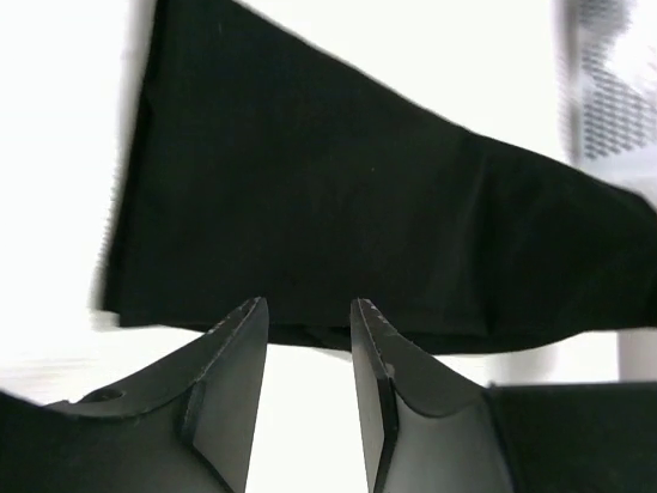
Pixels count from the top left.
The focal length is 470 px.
point (178,253) depth from viewpoint - 0.214 meters.
point (326,385) distance from viewpoint - 0.274 meters.
shallower of point (189,164) and point (221,378) - Point (221,378).
